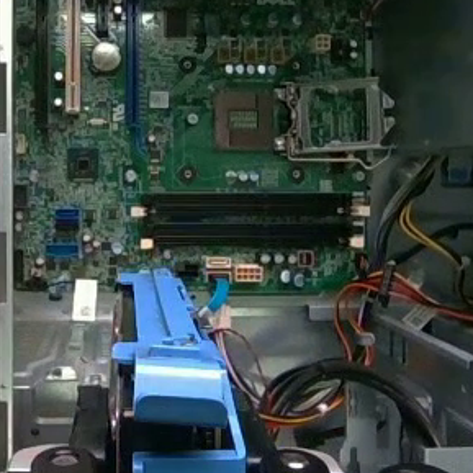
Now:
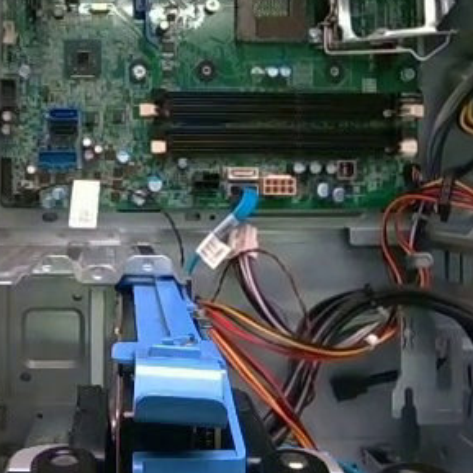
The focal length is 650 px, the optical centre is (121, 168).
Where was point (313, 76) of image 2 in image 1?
[278, 178]
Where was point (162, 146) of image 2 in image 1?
[150, 242]
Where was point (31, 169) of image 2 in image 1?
[40, 260]
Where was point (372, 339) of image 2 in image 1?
[322, 407]
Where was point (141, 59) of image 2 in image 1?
[132, 165]
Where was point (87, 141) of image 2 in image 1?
[87, 237]
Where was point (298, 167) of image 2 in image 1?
[265, 258]
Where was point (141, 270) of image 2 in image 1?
hidden
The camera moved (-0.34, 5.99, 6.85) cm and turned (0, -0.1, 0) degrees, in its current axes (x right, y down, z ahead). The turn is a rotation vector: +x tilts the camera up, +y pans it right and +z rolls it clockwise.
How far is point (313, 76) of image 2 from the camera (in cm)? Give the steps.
Same point in image 1: (278, 178)
Lens distortion: small
With the camera's turn undone = (278, 178) rotated by (0, 0.1, 0) degrees = (279, 178)
Shift in y = 178 - 76 = 102 px
Pixels from centre = 178 - 168 = 10 px
Depth = (focal length * move down - pixels from centre * move ahead) / shift = (650 * 5.99 - 10 * 6.85) / 102 = (3893.5 - 68.5) / 102 = 3825 / 102 = 37.5 cm
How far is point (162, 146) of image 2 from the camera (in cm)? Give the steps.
Same point in image 1: (150, 242)
Lens distortion: small
With the camera's turn undone = (150, 242) rotated by (0, 0.1, 0) degrees = (151, 242)
Shift in y = 242 - 146 = 96 px
Pixels from centre = 242 - 168 = 74 px
Depth = (focal length * move down - pixels from centre * move ahead) / shift = (650 * 5.99 - 74 * 6.85) / 96 = (3893.5 - 506.9) / 96 = 3386.6 / 96 = 35.3 cm
